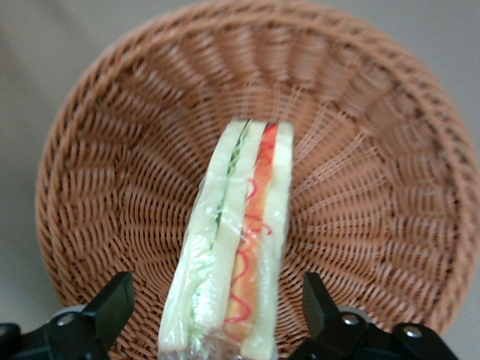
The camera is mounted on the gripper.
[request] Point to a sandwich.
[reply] column 236, row 247
